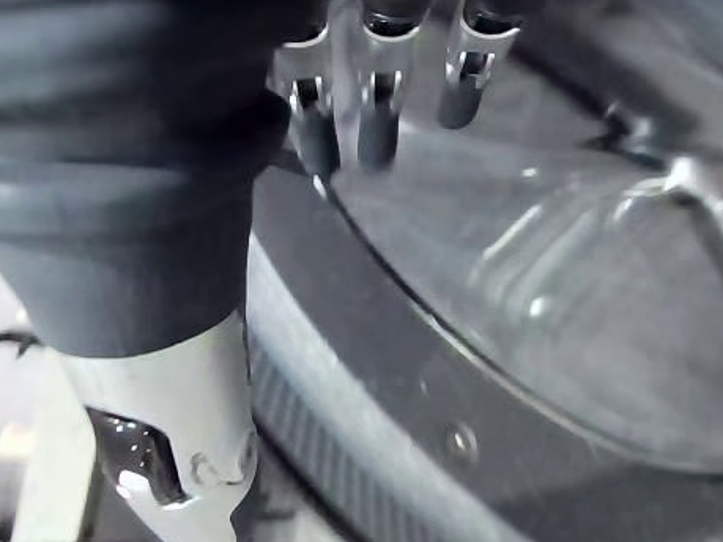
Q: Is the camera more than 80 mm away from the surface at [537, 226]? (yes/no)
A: Yes.
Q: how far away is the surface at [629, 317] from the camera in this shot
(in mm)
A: 196 mm.
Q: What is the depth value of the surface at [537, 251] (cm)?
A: 19.3 cm.
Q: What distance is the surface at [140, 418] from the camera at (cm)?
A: 6.4 cm.
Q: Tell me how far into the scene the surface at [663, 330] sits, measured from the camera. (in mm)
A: 196 mm.
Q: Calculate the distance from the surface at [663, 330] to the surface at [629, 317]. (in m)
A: 0.014 m.
